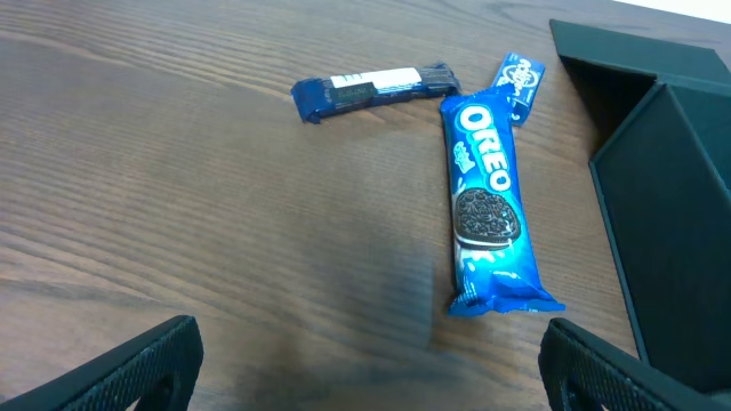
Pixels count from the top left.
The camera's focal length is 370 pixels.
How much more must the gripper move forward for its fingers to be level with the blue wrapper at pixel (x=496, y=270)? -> About 8.7cm, forward only.
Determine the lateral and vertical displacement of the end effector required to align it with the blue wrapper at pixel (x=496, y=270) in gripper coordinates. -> It's 6.6cm to the right and 4.2cm down.
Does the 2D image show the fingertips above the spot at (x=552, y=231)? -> No.
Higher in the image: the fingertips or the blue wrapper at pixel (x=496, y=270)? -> In the image, the blue wrapper at pixel (x=496, y=270) appears higher than the fingertips.
